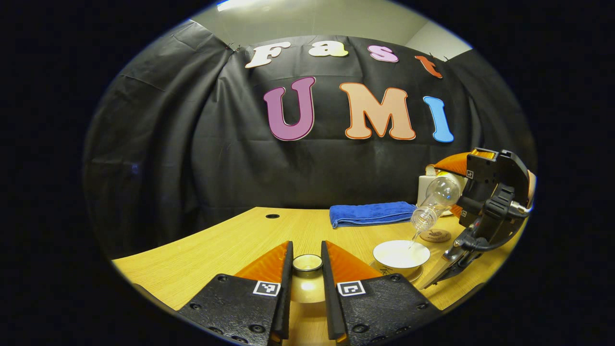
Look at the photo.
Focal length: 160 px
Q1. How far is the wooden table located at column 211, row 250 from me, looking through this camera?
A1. ~24.6 cm

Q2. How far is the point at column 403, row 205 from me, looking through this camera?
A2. ~53.6 cm

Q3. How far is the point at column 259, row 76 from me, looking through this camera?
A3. ~68.2 cm

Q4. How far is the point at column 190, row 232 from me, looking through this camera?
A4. ~45.6 cm

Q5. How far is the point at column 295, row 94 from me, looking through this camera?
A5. ~60.7 cm

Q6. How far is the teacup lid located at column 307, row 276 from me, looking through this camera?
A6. ~9.3 cm

